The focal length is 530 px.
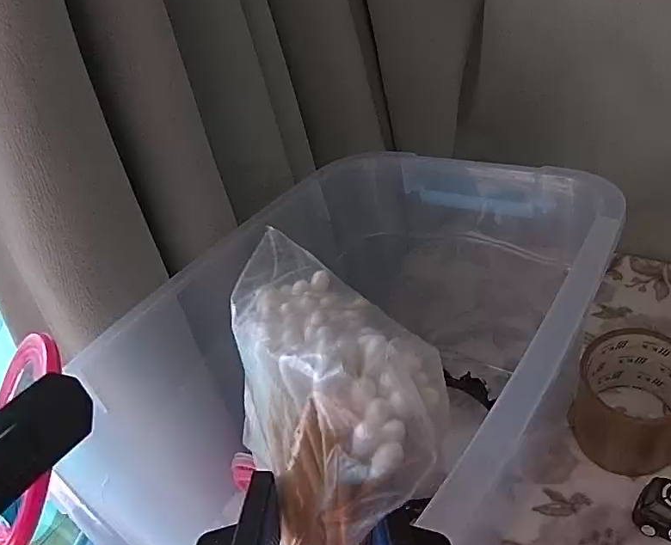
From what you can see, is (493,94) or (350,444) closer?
(350,444)

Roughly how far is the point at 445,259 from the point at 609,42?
0.711 ft

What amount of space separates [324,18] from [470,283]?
25.7cm

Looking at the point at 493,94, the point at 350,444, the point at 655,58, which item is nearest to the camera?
the point at 350,444

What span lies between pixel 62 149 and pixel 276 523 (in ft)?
0.689

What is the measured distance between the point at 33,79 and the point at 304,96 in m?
0.292

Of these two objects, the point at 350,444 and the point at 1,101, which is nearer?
the point at 350,444

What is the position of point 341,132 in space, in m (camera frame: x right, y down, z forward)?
(0.006, -0.133, 0.490)

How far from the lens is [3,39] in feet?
0.636

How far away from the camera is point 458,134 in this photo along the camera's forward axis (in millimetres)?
483

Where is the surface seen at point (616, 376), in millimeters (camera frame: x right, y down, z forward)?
(206, 69, 342)

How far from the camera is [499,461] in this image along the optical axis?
14.7cm

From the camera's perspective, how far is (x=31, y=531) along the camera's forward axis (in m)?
0.109

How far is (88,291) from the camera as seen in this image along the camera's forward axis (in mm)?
260

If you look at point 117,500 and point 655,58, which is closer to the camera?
point 117,500

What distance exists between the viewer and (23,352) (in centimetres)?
14.7

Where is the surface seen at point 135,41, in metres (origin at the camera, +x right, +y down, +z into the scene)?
(-0.107, -0.130, 0.256)

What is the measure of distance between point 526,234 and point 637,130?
0.165m

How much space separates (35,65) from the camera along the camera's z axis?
0.208 meters

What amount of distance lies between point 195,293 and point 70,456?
0.379ft

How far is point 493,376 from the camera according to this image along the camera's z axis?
0.385m

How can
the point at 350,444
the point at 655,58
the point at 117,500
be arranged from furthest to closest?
the point at 655,58, the point at 117,500, the point at 350,444

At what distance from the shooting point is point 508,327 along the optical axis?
0.392 meters
